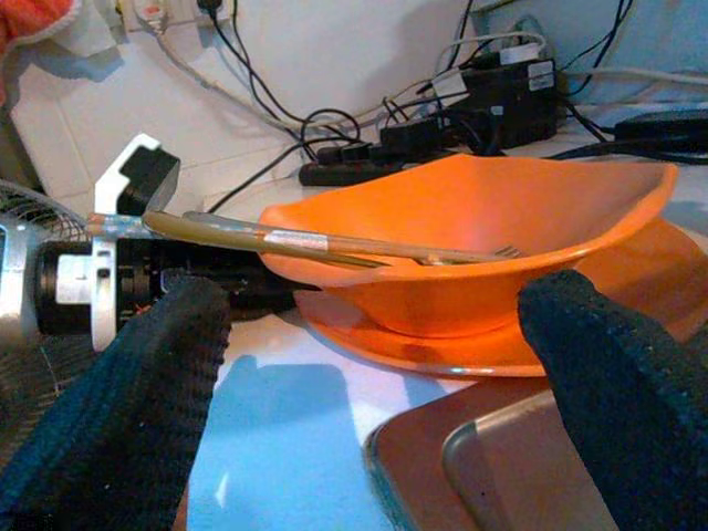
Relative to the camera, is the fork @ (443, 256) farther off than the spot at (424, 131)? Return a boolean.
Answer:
False
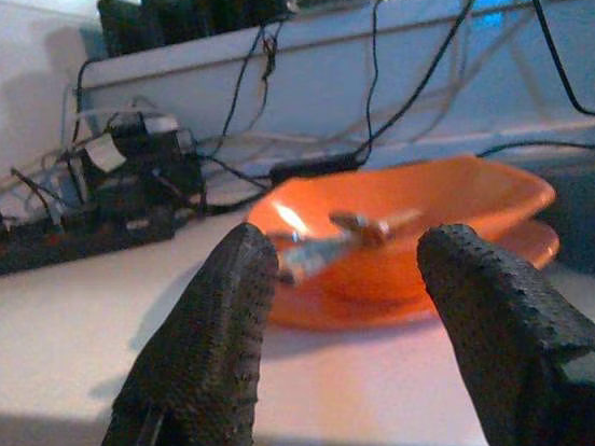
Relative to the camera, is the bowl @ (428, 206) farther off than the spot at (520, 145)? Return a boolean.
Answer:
False
